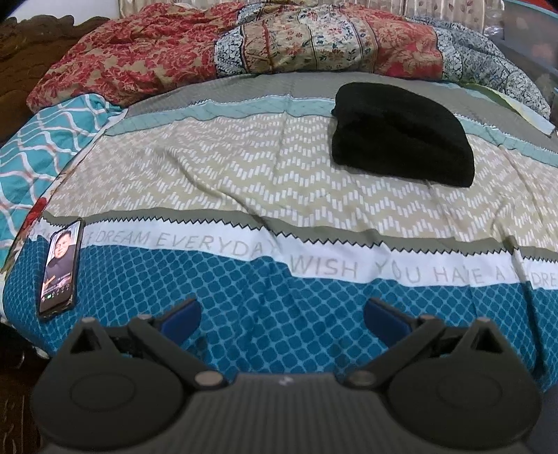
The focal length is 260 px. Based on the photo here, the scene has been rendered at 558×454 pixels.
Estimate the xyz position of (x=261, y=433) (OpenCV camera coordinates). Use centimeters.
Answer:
(-0.5, 3.9, 4.2)

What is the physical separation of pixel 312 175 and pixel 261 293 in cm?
17.4

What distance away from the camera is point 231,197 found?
28.8 cm

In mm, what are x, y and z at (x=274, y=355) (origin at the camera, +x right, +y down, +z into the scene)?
(-8, 85, 182)

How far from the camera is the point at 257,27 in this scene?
1.902 ft

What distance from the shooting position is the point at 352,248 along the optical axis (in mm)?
248

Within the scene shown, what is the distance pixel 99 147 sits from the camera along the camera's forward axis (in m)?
0.451

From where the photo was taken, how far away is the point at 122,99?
56.2 cm

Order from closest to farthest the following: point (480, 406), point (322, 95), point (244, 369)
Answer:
1. point (480, 406)
2. point (244, 369)
3. point (322, 95)

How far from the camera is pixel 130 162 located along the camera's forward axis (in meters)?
0.378

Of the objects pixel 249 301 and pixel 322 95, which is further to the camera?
pixel 322 95

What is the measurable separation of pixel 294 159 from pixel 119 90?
0.621 metres

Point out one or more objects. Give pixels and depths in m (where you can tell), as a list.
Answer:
- teal pillow [38, 154]
- phone [59, 267]
- black pants [401, 134]: 0.277 m

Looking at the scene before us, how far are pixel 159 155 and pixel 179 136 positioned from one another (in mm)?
58

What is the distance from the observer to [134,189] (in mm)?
323

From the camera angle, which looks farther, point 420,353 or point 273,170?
point 273,170

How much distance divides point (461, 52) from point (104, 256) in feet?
3.253

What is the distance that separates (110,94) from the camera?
0.544 metres
